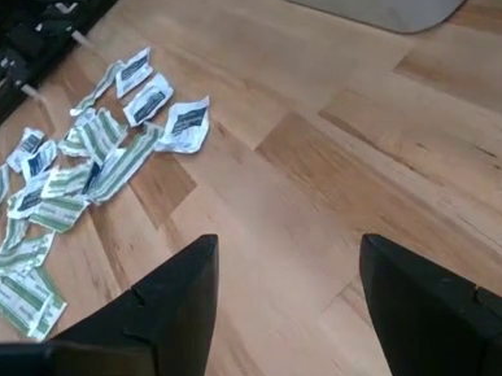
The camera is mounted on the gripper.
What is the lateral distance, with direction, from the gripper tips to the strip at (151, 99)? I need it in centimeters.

left 11.0 centimeters

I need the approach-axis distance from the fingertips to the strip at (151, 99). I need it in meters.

around 0.303 meters

